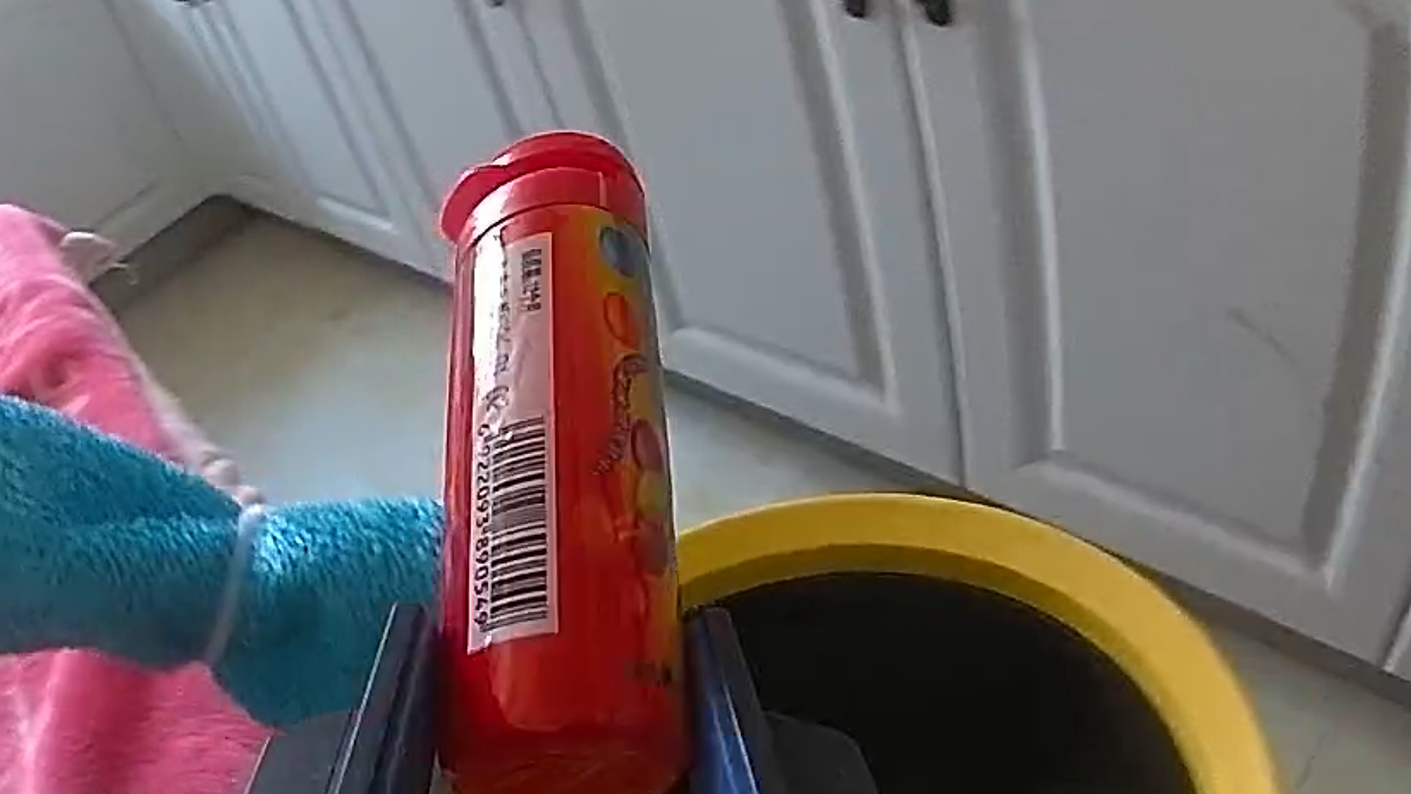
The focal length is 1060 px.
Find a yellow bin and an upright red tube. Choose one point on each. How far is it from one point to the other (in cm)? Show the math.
Yellow bin: pixel (1172, 628), depth ≈ 27.4 cm
Upright red tube: pixel (562, 473), depth ≈ 12.0 cm
Offset across the image ≈ 19.6 cm
Depth offset = 27.4 - 12.0 = 15.4 cm
Total distance = √(offset across the image² + depth offset²) = √(19.6² + 15.4²) = 24.9 cm
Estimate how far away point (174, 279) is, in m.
1.990
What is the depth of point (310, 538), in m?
0.175
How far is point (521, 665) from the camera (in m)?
0.108
